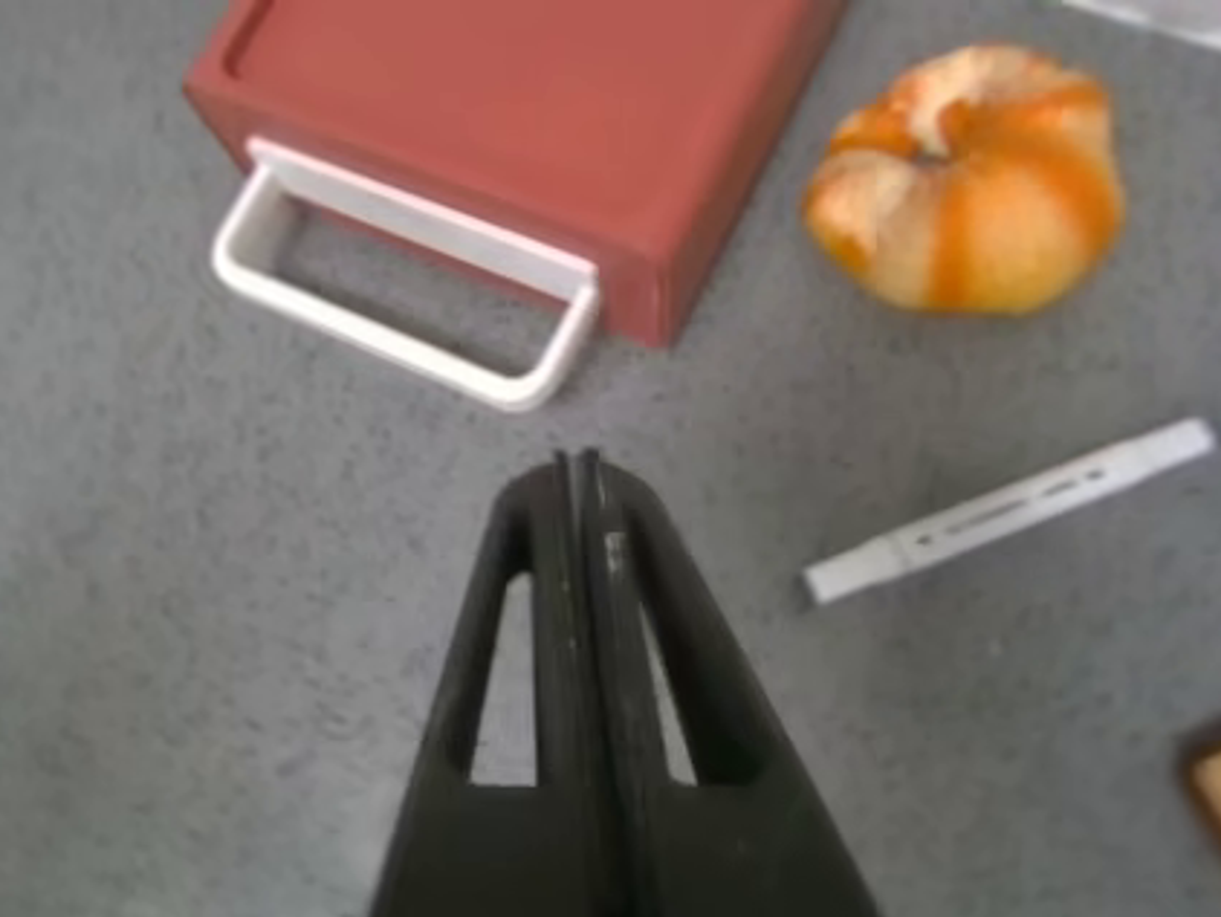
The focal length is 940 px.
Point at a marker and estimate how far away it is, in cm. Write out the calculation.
Position in the image: (1089, 478)
Opposite edges: (812, 588), (1210, 431)
Size in the image = sqrt((1210 - 812)^2 + (588 - 431)^2) = 428 px
Actual size: about 14.2 cm
Distance = focal length * actual size / size in the image = 940 * 14.2 / 428 = 31.2 cm
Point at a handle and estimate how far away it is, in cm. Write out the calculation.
Position in the image: (290, 175)
Opposite edges: (373, 354), (433, 204)
Size in the image = sqrt((433 - 373)^2 + (354 - 204)^2) = 162 px
Actual size: about 5.7 cm
Distance = focal length * actual size / size in the image = 940 * 5.7 / 162 = 33.1 cm
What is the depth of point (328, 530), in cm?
37.6
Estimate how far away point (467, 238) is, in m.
0.338
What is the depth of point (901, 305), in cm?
34.1
